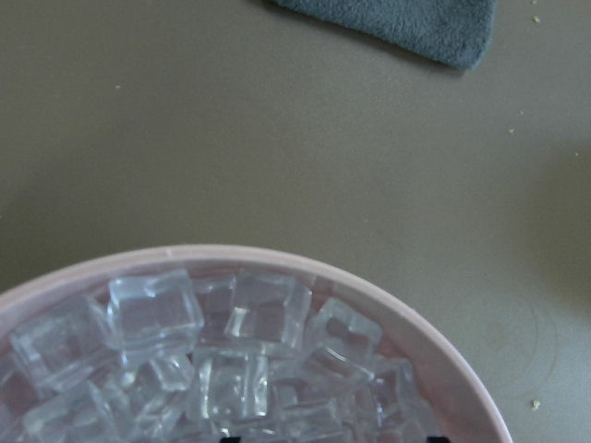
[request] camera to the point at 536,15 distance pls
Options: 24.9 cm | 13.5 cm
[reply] 24.9 cm
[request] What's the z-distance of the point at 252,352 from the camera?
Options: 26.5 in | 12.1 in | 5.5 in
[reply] 5.5 in
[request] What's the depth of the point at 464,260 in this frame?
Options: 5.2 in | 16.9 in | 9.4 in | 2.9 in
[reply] 9.4 in
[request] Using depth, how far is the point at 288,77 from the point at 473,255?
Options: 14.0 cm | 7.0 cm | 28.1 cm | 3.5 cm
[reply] 14.0 cm
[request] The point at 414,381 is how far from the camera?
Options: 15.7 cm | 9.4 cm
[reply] 15.7 cm
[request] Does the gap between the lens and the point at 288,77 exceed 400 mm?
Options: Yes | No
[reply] No
